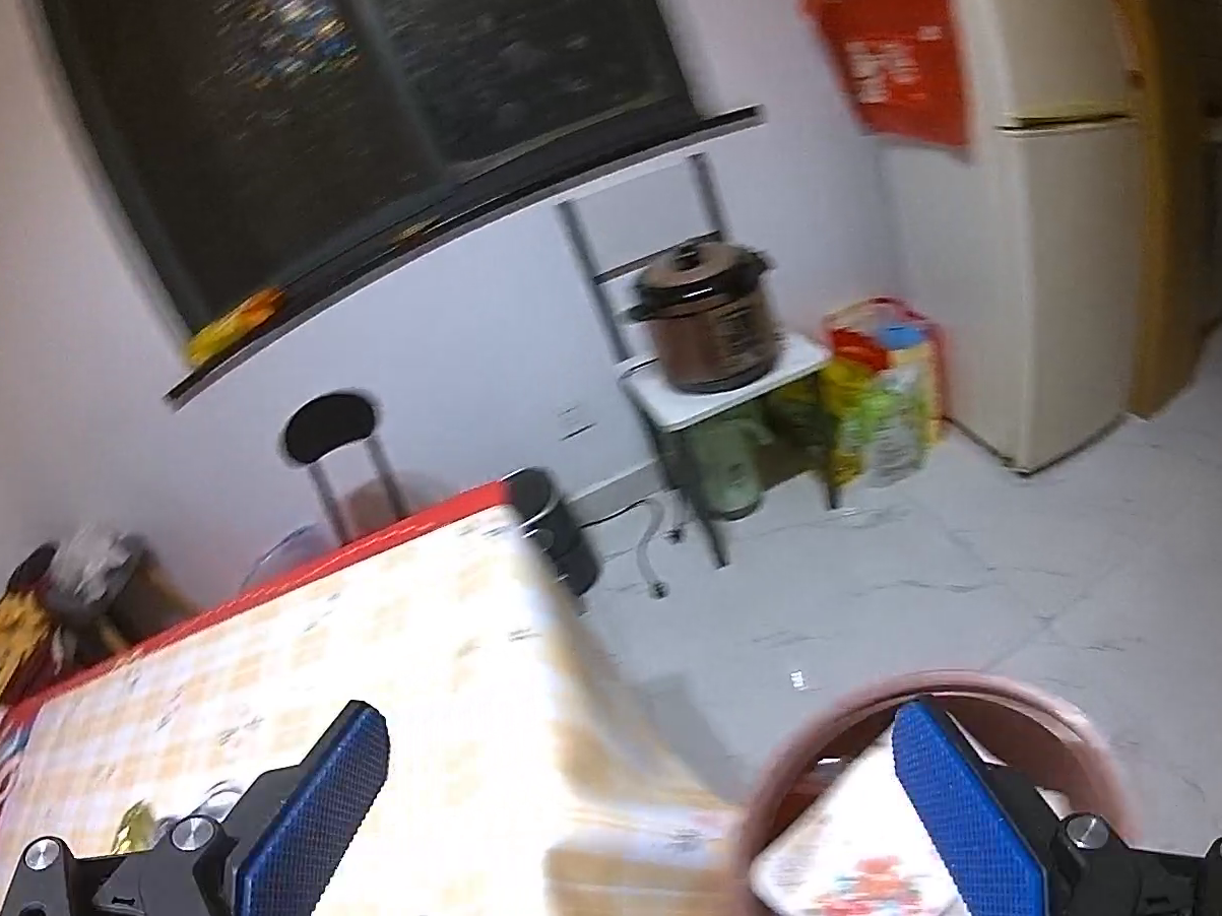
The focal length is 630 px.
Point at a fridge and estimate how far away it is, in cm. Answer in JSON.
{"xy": [1033, 182], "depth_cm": 87.8}
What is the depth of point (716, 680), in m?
1.267
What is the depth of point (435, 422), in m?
1.480
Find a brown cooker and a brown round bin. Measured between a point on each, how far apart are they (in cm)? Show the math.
Brown cooker: at (710, 321), depth: about 112.6 cm
Brown round bin: at (773, 863), depth: about 33.7 cm
Gap in the image plane: about 59.0 cm
Depth gap = 112.6 - 33.7 = 78.9 cm
Total distance = sqrt(gap in the image plane^2 + depth gap^2) = sqrt(59.0^2 + 78.9^2) = 98.5 cm
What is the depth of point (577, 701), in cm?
43.1
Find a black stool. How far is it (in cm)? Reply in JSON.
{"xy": [329, 426], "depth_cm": 110.8}
